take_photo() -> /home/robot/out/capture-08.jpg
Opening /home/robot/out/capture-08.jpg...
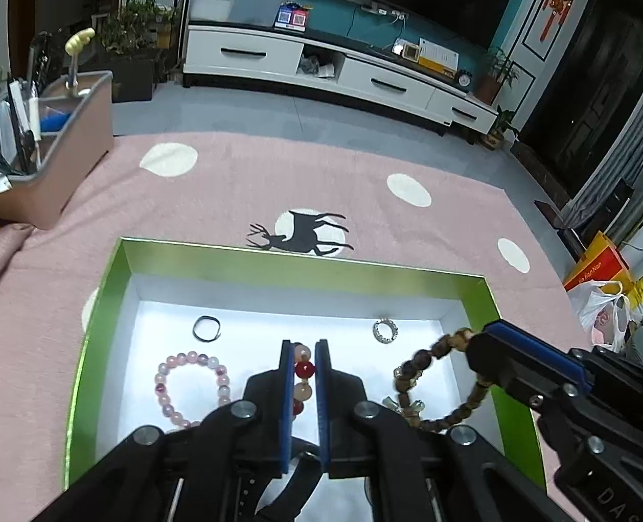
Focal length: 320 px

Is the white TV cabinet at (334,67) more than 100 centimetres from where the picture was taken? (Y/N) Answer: Y
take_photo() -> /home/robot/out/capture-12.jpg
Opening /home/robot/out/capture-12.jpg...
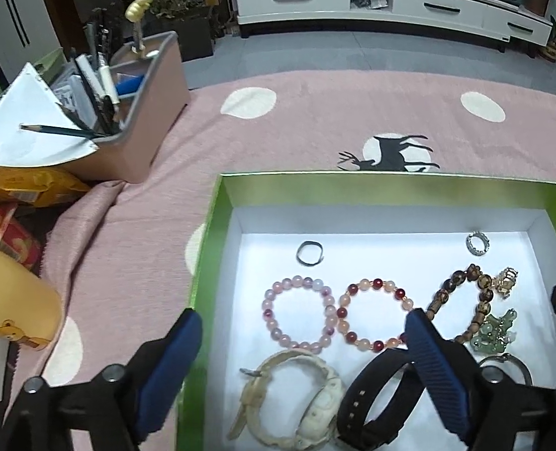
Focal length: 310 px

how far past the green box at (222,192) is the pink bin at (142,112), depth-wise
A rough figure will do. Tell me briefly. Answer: Roughly 8 centimetres.
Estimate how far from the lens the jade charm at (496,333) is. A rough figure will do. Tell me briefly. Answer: 17 centimetres, roughly.
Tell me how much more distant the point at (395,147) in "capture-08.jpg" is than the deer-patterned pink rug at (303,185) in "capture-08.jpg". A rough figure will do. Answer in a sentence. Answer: The gap is 120 centimetres.
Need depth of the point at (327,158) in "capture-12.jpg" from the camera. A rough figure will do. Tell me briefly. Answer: Approximately 30 centimetres.
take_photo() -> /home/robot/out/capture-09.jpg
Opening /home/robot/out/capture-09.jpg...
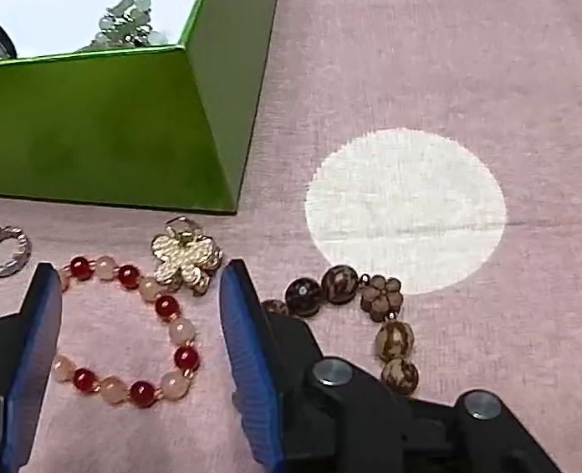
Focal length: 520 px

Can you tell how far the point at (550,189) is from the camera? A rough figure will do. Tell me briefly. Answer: About 17 centimetres from the camera.
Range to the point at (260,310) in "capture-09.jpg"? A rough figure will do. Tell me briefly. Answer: 11 centimetres, roughly.
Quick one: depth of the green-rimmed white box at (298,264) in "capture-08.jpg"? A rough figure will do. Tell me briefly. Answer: Depth: 20 centimetres.
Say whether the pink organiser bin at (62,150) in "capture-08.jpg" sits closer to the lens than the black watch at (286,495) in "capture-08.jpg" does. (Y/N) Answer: N
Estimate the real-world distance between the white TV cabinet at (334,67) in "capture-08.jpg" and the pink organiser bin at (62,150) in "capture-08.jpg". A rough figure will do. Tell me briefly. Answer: Roughly 168 centimetres in a straight line.
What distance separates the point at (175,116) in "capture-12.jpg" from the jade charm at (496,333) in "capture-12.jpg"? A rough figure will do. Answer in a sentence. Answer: I'd say 41 centimetres.
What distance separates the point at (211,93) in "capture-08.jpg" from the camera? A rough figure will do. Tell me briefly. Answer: 141 centimetres or so.
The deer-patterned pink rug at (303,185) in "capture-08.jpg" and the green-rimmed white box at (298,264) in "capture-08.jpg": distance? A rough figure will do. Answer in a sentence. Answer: The distance is about 19 centimetres.
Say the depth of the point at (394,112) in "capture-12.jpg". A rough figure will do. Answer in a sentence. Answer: The point at (394,112) in "capture-12.jpg" sits about 33 centimetres away.
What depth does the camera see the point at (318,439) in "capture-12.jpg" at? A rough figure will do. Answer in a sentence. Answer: That's 14 centimetres.
